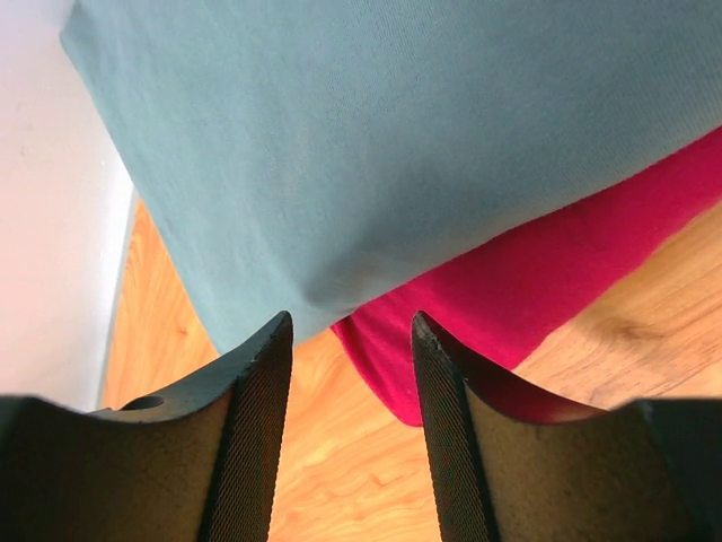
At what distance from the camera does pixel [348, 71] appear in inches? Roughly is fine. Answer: Pixel [348, 71] sits about 6 inches away.
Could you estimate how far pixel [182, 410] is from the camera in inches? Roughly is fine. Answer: That's 3 inches.
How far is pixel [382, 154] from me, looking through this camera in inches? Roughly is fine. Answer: Roughly 6 inches.
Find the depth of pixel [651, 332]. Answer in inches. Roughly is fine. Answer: The camera is 5 inches from pixel [651, 332].
